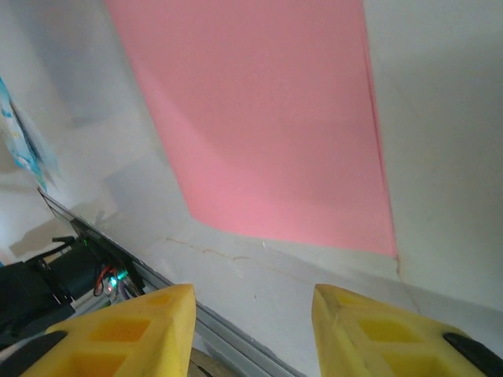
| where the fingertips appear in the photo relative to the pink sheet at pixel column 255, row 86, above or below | below |
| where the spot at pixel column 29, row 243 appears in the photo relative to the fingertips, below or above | above |
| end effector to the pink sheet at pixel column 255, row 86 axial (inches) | 1 |
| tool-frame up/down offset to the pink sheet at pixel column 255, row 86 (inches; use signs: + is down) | -2 |
